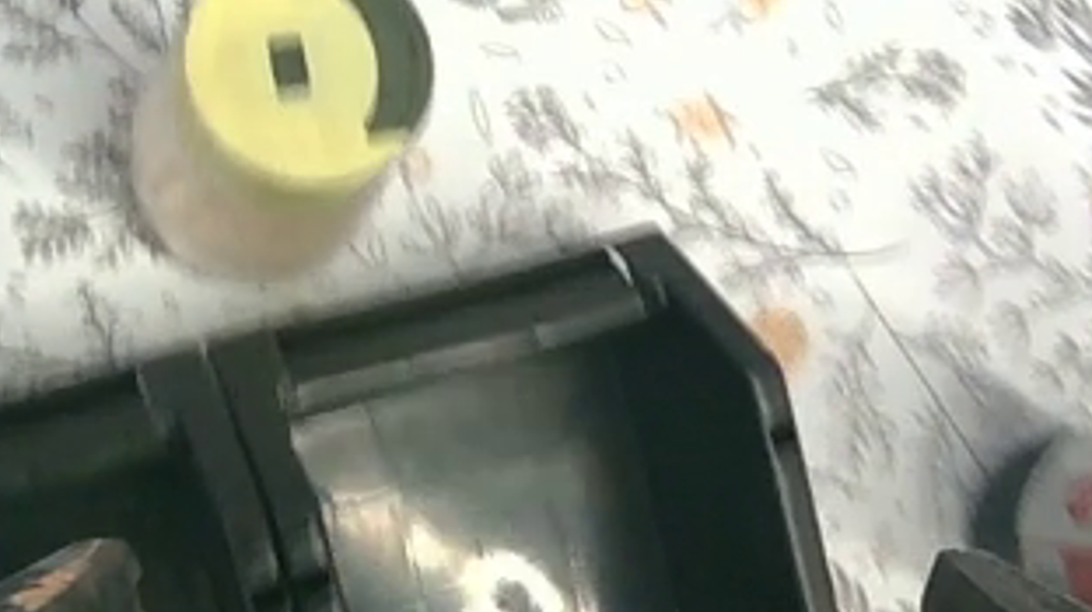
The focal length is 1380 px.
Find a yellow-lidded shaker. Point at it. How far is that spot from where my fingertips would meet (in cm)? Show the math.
Where the fingertips would meet: pixel (530, 577), depth ≈ 14.9 cm
Yellow-lidded shaker: pixel (278, 120), depth ≈ 25.4 cm
Forward = object depth - fingertip depth = 25.4 - 14.9 = 10.5 cm
Right of the fingertips ≈ -4.8 cm
Down from the fingertips ≈ -7.2 cm
Total distance = √(forward² + right² + down²) = √(10.5² + (-4.8)² + (-7.2)²) = 13.6 cm
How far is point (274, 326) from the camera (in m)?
0.32
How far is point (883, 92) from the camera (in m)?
0.42
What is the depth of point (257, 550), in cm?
28.0
